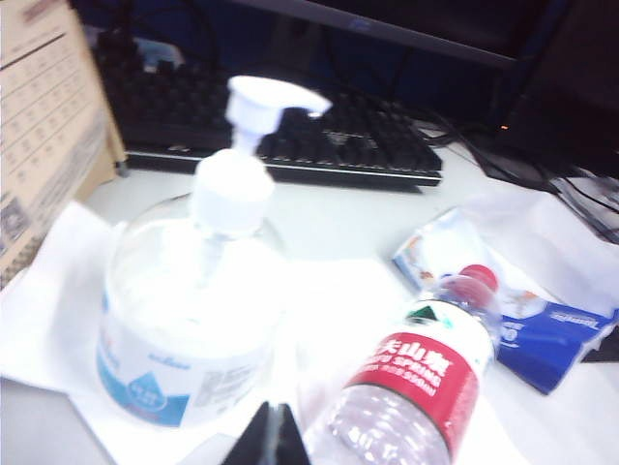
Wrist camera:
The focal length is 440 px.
Query: Given the surface at (x=330, y=449) and the surface at (x=601, y=45), return the one farther from the camera.
A. the surface at (x=330, y=449)
B. the surface at (x=601, y=45)
Result: B
Query: What's the camera's distance to the surface at (x=460, y=343)?
A. 120 millimeters
B. 246 millimeters
Result: B
Query: how far away is the surface at (x=141, y=398) from the camera in this shot
A. 196 millimeters
B. 306 millimeters
Result: A
Query: What depth would a depth sensor at the camera report for the surface at (x=14, y=316)?
A. 98 millimeters
B. 206 millimeters
C. 47 millimeters
Result: B
